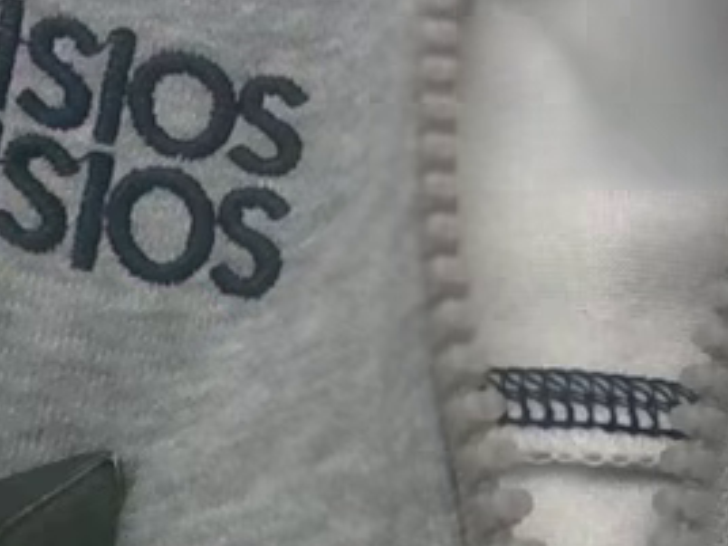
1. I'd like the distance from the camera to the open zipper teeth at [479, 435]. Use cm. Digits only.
8.6
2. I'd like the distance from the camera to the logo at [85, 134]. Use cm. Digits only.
10.8
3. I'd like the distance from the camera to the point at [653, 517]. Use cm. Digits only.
8.6
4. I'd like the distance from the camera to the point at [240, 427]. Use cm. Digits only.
9.8
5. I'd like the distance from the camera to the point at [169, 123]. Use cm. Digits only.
11.0
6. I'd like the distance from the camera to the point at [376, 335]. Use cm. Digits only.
9.5
